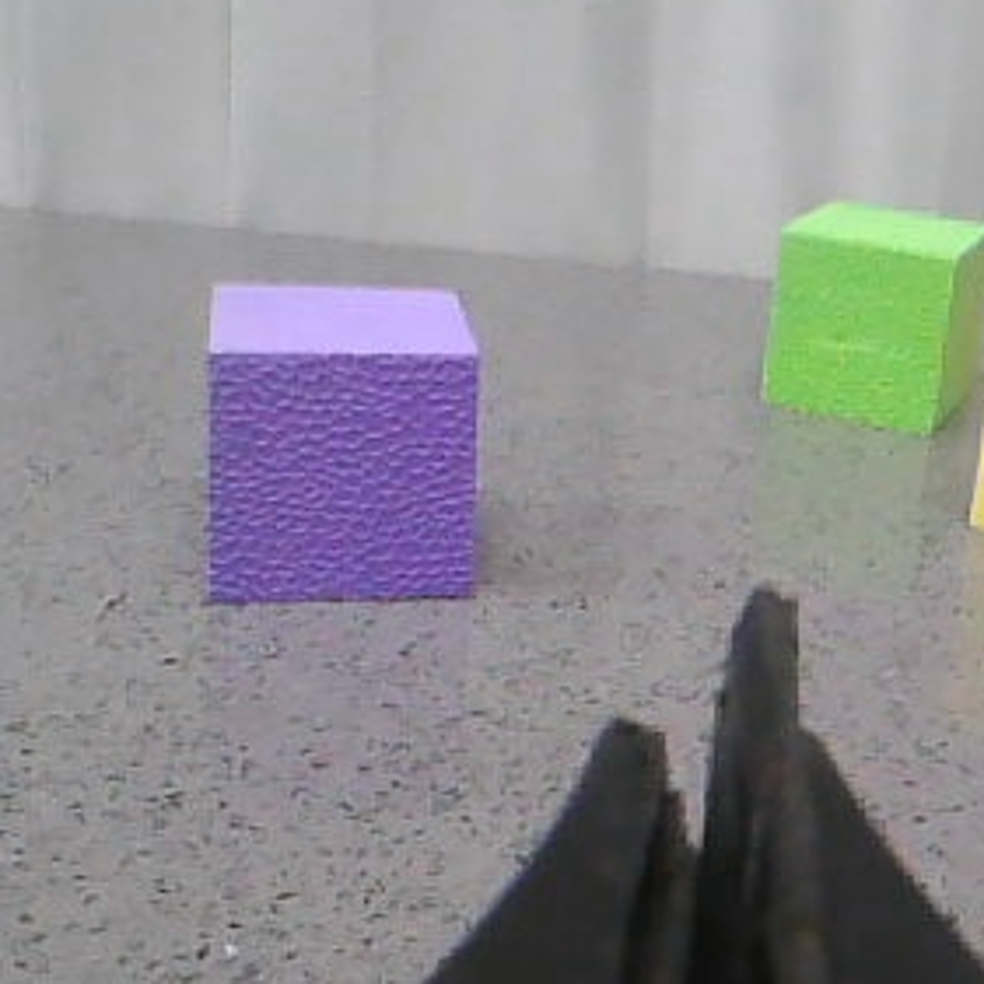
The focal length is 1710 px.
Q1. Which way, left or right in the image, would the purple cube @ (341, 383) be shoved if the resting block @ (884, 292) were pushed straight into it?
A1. left

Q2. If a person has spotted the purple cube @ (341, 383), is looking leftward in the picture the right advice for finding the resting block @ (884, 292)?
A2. no

